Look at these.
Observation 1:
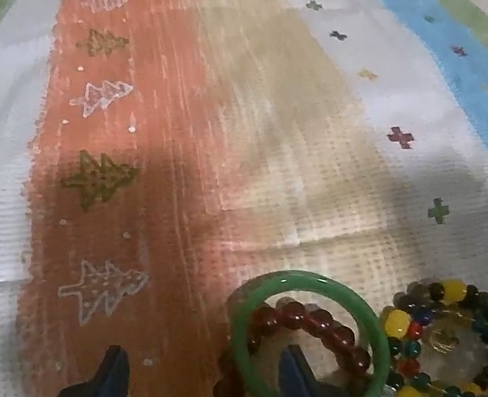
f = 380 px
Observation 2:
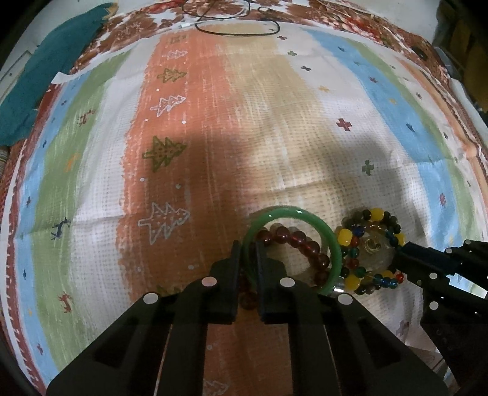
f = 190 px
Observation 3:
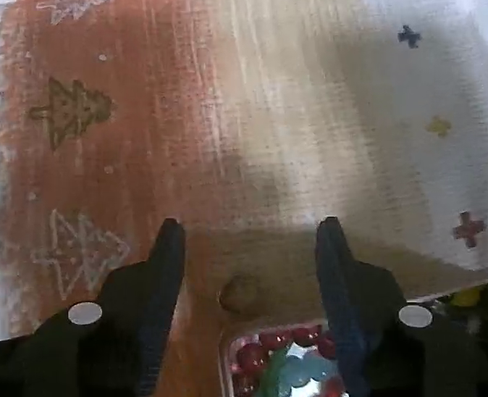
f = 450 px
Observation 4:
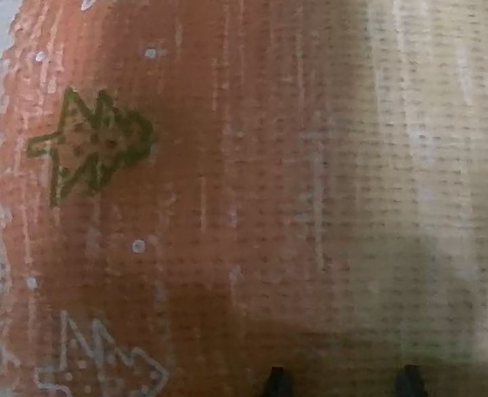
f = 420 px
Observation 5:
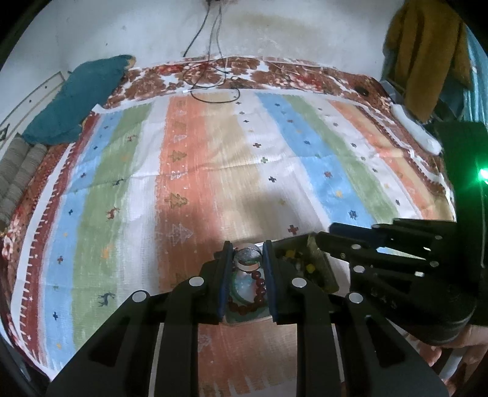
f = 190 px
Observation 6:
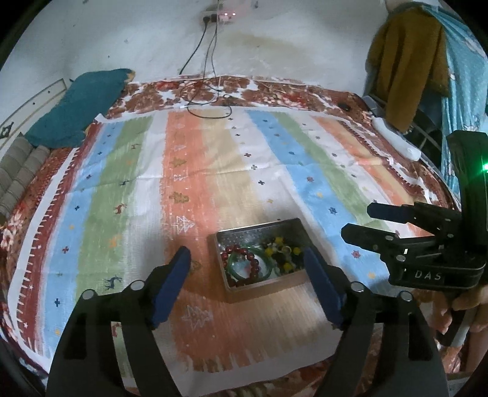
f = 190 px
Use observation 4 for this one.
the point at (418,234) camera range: 11.0 cm.
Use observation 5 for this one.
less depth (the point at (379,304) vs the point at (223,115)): The point at (379,304).
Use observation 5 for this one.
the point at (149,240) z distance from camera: 26.7 cm.
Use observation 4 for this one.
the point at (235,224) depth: 11.5 cm.
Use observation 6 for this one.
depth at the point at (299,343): 20.4 cm.
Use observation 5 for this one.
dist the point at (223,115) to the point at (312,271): 47.2 cm.
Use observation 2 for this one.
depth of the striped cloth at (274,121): 17.1 cm.
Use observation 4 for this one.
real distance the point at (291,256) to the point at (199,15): 8.6 cm.
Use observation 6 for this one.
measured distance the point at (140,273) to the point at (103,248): 9.8 cm.
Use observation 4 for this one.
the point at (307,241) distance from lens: 11.3 cm.
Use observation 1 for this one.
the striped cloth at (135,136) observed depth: 21.2 cm.
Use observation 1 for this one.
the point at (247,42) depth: 27.0 cm.
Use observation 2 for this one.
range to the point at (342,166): 15.6 cm.
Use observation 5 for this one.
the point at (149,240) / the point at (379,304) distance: 29.9 cm.
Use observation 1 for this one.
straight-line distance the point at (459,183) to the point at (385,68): 11.0 cm.
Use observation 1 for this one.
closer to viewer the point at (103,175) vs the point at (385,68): The point at (103,175).
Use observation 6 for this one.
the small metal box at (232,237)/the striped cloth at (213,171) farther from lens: The striped cloth.
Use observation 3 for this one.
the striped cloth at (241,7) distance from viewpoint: 22.9 cm.
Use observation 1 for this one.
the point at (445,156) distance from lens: 22.8 cm.
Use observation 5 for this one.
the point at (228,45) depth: 72.3 cm.
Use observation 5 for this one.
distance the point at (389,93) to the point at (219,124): 119.2 cm.
